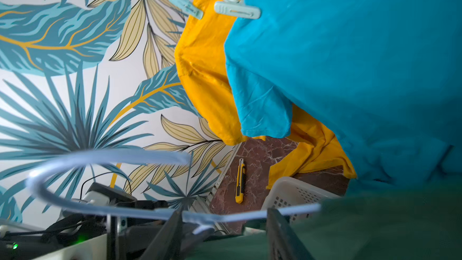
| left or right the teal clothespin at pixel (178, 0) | Left. |
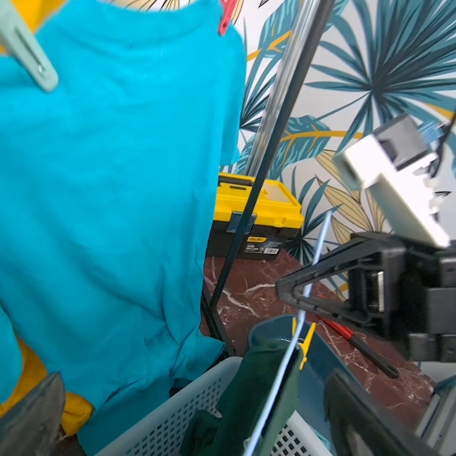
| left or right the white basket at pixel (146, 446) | Left. |
